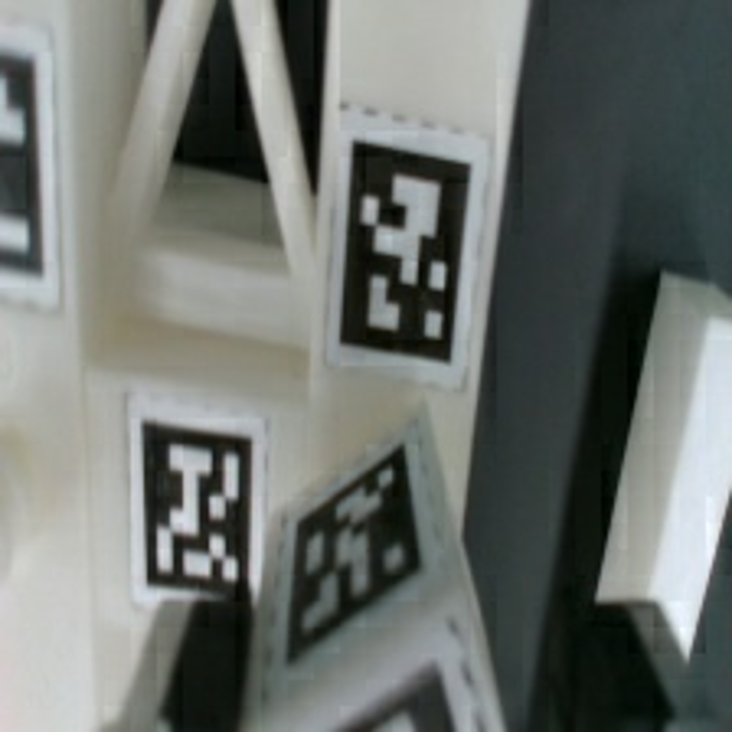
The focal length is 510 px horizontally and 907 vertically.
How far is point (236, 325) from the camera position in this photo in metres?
0.11

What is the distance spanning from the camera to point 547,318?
0.647 ft

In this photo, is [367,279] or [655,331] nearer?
[367,279]

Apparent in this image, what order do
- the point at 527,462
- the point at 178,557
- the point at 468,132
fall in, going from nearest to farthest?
the point at 468,132
the point at 178,557
the point at 527,462

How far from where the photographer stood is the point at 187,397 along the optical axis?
10.6cm

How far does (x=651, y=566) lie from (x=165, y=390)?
169 millimetres

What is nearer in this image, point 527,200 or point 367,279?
point 367,279

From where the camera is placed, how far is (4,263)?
0.10 meters

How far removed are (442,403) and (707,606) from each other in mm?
186

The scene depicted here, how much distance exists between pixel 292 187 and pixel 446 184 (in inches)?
1.24

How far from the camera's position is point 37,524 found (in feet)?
0.37

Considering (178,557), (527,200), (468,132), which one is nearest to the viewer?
(468,132)

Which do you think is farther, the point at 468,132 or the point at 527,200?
the point at 527,200

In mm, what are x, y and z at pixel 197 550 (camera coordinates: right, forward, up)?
(-38, 114, -24)

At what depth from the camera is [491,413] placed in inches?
8.08

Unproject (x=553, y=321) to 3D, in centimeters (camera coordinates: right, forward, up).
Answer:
(7.0, 19.7, 0.8)

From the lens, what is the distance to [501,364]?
0.659ft

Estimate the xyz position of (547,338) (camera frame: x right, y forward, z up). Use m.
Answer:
(0.068, 0.199, 0.005)

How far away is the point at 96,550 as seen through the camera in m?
0.11

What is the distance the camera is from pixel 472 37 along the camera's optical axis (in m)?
0.09

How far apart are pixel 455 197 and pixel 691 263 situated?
5.59 inches

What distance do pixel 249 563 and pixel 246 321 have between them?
3.0cm

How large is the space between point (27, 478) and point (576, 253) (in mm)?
174
